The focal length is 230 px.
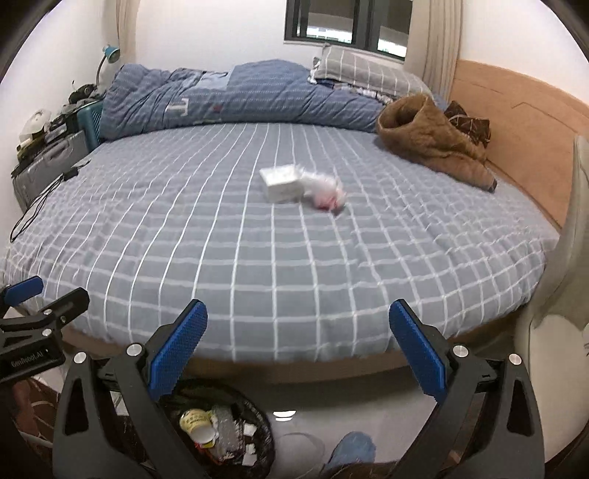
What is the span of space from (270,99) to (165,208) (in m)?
0.722

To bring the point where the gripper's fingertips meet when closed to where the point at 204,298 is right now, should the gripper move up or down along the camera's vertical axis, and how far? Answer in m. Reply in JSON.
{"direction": "down", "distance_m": 0.032}

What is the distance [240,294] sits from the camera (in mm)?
252

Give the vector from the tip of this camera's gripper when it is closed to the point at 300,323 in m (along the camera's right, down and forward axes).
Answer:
(0.000, 0.058, 0.117)

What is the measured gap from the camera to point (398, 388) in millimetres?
583

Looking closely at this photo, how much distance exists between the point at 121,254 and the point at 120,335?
12.8 centimetres

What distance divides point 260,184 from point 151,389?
0.437 meters

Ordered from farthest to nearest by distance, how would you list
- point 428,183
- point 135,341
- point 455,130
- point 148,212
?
point 455,130 > point 428,183 > point 148,212 > point 135,341

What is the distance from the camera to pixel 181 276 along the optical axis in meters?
0.261

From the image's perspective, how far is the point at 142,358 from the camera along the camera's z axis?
5.8cm

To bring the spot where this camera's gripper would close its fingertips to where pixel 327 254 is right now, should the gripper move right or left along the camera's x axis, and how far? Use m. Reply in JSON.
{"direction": "right", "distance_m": 0.036}

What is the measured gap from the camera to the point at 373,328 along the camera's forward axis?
253 millimetres

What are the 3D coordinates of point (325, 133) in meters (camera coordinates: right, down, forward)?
(0.104, -0.433, 0.850)

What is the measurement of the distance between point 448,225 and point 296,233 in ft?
1.029

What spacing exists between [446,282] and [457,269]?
0.043 m

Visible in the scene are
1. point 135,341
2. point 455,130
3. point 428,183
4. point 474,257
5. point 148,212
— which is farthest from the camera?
point 455,130

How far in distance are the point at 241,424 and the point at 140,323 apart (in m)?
0.385

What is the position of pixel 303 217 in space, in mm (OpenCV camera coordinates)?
(7, -37, 376)

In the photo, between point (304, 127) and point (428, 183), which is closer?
point (428, 183)

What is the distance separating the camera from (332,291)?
0.884 feet

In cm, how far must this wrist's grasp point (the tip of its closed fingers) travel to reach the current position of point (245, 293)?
14.2

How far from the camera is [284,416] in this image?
0.517 metres

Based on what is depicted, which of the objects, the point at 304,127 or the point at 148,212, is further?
the point at 304,127

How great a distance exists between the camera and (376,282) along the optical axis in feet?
0.944

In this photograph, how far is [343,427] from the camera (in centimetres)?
49.4

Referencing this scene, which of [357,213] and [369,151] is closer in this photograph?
[357,213]

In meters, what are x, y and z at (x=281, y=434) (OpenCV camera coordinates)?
(-0.052, 0.557, 0.470)
